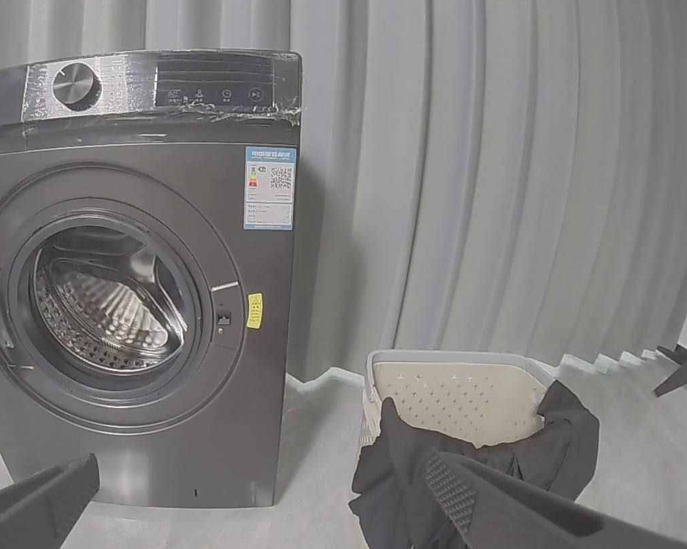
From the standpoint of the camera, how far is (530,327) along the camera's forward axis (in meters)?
1.262

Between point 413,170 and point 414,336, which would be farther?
point 414,336

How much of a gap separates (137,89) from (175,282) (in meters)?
0.269

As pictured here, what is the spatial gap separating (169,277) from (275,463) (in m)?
0.406

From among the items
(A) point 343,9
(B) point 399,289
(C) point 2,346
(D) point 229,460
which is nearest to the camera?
(C) point 2,346

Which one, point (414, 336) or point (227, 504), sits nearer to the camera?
point (227, 504)

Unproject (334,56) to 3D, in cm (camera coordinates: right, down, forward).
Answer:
(-0.1, -57.0, 84.4)

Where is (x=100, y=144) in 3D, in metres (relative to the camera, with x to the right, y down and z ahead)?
(-0.305, -0.174, 0.364)

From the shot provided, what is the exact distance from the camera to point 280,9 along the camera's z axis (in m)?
0.808

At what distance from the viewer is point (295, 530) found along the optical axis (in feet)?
2.040

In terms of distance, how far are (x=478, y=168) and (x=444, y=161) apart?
14.7 cm

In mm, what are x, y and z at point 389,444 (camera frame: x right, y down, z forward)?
(71, 231, 462)

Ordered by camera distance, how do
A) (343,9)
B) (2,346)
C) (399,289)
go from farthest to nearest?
(399,289), (343,9), (2,346)

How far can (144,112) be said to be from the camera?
366 millimetres

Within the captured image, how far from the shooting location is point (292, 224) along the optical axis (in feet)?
1.563

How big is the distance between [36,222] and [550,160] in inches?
54.85

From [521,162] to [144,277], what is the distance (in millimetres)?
1107

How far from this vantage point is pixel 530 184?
3.791 feet

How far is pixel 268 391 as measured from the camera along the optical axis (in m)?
0.551

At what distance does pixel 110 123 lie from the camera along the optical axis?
0.359m

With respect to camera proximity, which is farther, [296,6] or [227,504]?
[296,6]

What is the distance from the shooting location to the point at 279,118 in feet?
1.371

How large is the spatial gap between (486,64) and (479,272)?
663 millimetres
